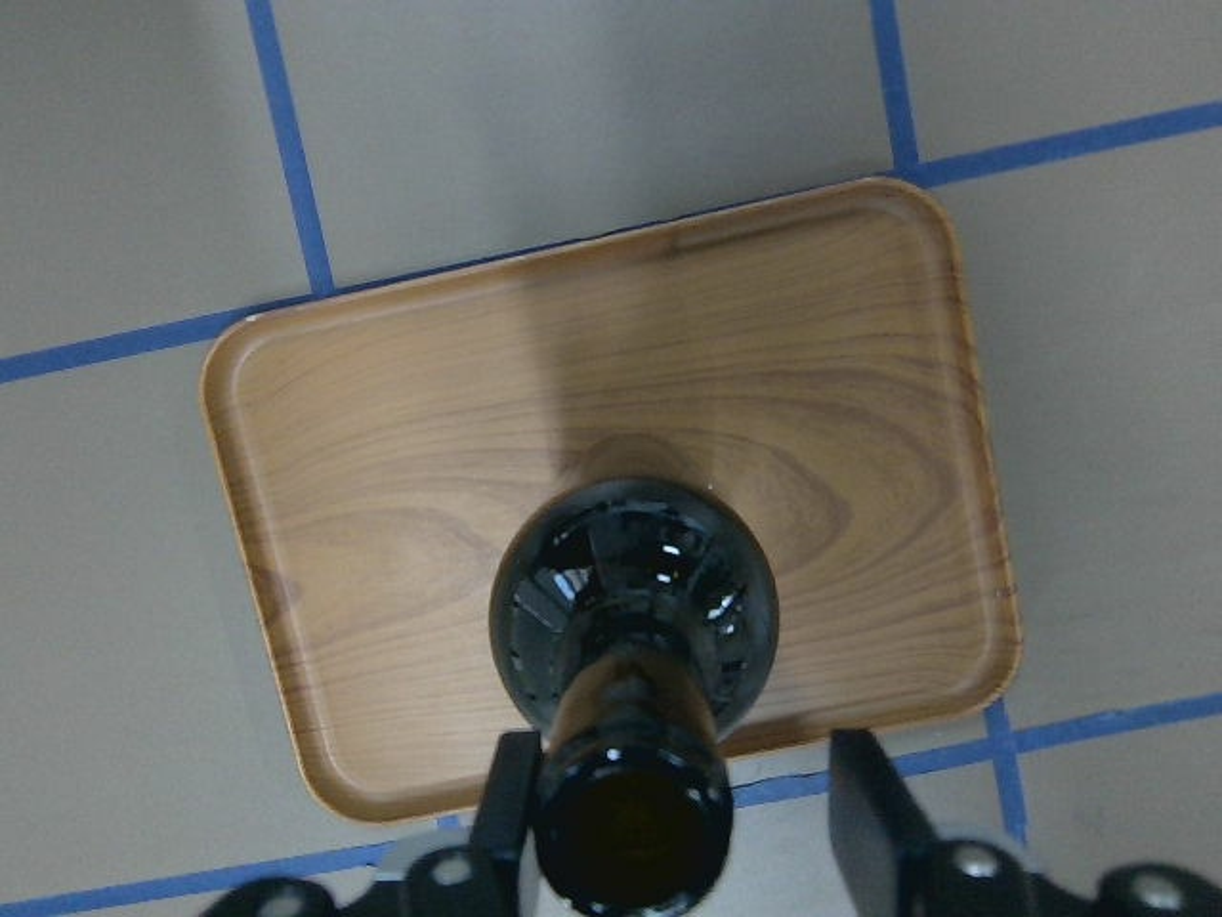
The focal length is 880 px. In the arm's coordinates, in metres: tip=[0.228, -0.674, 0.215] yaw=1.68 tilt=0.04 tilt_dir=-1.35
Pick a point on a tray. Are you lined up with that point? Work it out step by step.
Tray: at (783, 339)
Going straight down, the gripper lands at: (684, 778)
Gap right in the image: about 0.047 m
Gap up in the image: about 0.084 m
Image right, in the arm's axes = (cos(yaw), sin(yaw)) = (cos(1.68), sin(1.68)) = (-0.109, 0.994)
Image up, in the arm's axes = (-sin(yaw), cos(yaw)) = (-0.994, -0.109)
Move = gap right * image right + gap up * image up = 0.047 * (-0.109, 0.994) + 0.084 * (-0.994, -0.109) = (-0.089, 0.038) m
New position = tip + move = (0.228, -0.674) + (-0.089, 0.038) = (0.139, -0.636) m
Distance to move = sqrt((-0.089)^2 + 0.038^2) = 0.097 m
Lined up (within 0.02 m)? 0.097 >= 0.02, so no
